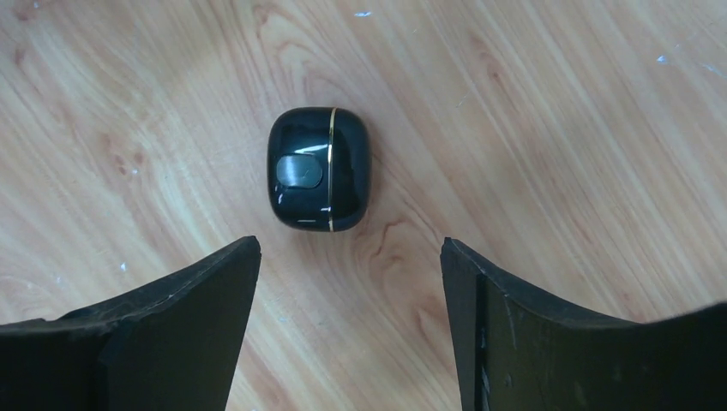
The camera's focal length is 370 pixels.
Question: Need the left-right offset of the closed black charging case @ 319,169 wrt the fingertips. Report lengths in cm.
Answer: Left 1.1 cm.

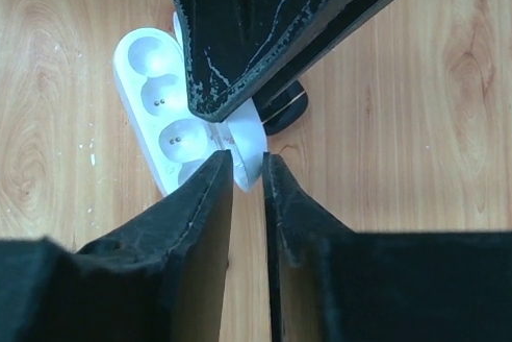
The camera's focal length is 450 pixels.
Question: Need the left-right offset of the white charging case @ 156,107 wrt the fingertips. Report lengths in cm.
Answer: Left 3.0 cm.

